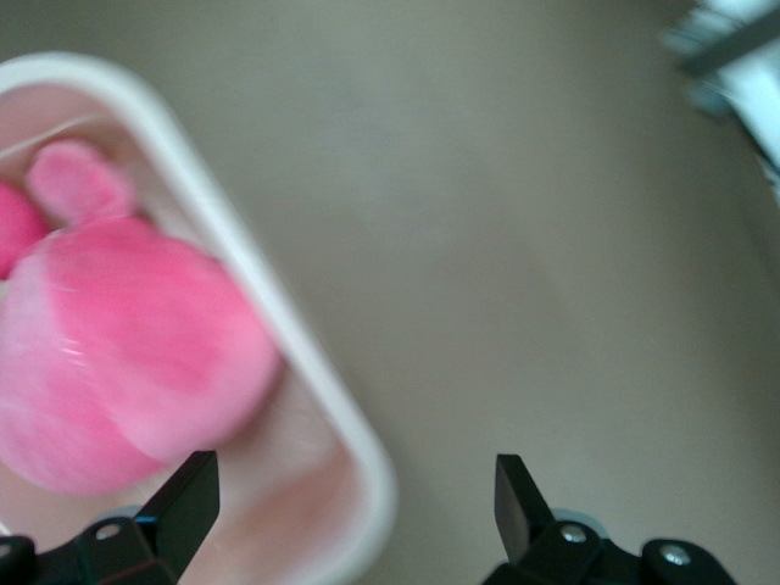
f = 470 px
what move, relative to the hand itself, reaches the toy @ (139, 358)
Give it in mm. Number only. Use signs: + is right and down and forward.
-132, -11, +104
